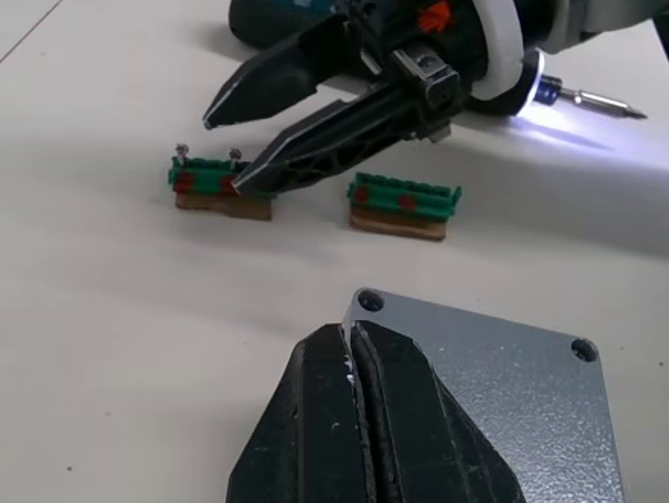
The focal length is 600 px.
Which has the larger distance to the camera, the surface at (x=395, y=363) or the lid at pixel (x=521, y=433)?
The lid at pixel (x=521, y=433)
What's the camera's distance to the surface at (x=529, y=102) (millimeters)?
Around 357 mm
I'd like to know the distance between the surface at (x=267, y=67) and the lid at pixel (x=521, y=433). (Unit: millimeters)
Around 184 mm
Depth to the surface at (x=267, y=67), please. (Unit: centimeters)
Around 25.8 cm
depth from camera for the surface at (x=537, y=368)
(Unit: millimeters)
Around 152 mm
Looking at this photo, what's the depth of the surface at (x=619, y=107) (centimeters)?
Around 36.8 cm
